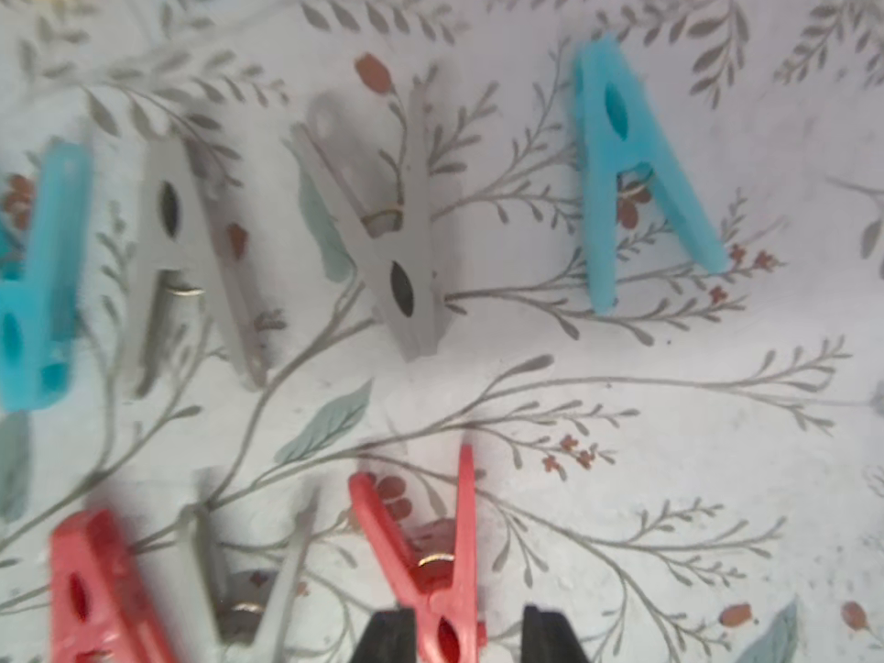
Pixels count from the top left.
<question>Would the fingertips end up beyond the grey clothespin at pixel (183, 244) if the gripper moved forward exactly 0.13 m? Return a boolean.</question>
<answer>true</answer>
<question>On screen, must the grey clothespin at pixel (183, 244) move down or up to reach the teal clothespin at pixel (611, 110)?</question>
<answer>up</answer>
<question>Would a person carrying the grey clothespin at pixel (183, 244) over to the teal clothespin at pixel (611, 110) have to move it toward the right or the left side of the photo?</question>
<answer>right</answer>
